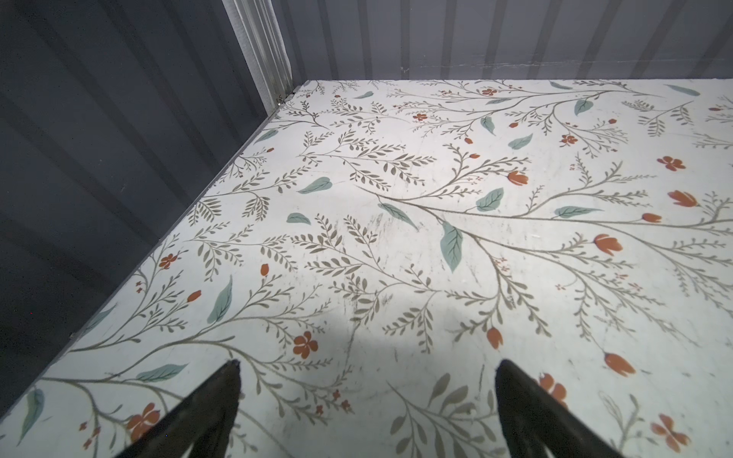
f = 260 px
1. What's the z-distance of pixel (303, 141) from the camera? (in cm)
Roughly 29.1 centimeters from the viewpoint.
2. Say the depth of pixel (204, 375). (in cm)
Estimated at 14.8 centimeters.
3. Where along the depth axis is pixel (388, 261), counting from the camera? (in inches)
Maybe 7.1 inches.
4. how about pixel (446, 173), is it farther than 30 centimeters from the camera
No.
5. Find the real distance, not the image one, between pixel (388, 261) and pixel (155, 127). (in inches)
That's roughly 11.3 inches.
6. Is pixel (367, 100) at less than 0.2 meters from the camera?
No.
